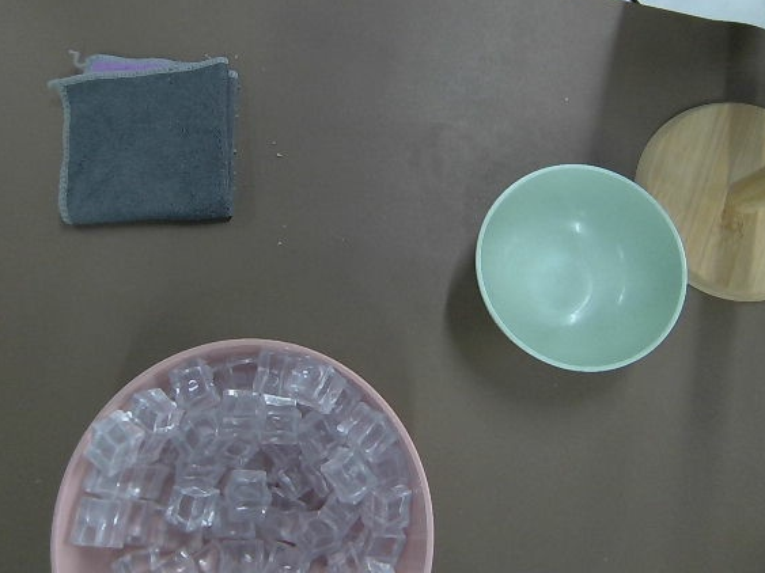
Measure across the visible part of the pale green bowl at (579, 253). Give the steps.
Real size ≈ 13.4 cm
Edges: (505, 191), (657, 344)
Size in pixels = √((657 - 505)² + (344 - 191)²) = 216 px
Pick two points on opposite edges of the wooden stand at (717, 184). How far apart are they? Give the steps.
Real size ≈ 14.7 cm
Edges: (717, 103), (717, 296)
Size in pixels = 296 - 103 = 193 px
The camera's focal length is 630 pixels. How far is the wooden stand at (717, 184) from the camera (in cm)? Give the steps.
Depth = focal length · real size / size in pixels = 630 · 14.7 / 193 = 48.0 cm
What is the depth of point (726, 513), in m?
0.42
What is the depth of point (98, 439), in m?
0.34
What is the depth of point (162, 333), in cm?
44.5
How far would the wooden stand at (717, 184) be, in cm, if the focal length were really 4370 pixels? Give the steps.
Depth = focal length · real size / size in pixels = 4370 · 14.7 / 193 = 332.8 cm
